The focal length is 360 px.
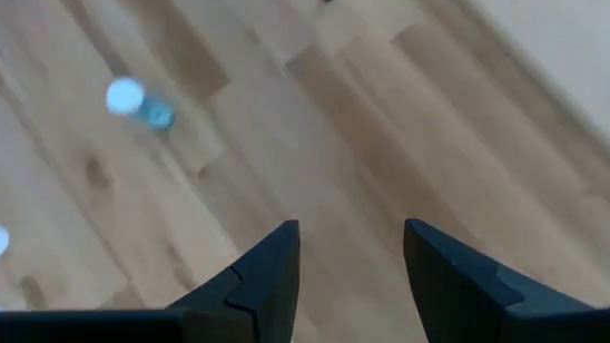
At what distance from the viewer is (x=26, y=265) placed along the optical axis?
33.8cm

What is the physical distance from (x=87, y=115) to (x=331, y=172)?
239mm

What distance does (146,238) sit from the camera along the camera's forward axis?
330 mm

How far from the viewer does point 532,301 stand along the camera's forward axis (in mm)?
58

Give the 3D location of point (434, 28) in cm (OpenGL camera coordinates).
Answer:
(12.1, 13.4, -33.0)

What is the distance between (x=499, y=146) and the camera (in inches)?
12.17

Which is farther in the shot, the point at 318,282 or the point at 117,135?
the point at 117,135

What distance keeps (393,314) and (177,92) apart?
0.916 ft

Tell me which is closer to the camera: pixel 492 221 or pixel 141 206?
pixel 492 221

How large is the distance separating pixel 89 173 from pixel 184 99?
0.11 meters

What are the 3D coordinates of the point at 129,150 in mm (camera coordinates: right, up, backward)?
(-163, 19, -344)

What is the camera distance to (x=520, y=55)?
0.32 m

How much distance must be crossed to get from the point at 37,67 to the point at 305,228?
309 mm

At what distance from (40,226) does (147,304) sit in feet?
0.41

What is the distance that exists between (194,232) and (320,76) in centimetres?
18.2

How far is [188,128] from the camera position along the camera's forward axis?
34.1cm

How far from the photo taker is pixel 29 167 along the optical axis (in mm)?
351

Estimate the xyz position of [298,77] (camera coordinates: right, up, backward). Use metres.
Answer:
(-0.005, 0.087, -0.337)

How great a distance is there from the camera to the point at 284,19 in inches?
13.62

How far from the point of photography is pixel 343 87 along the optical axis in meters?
0.33
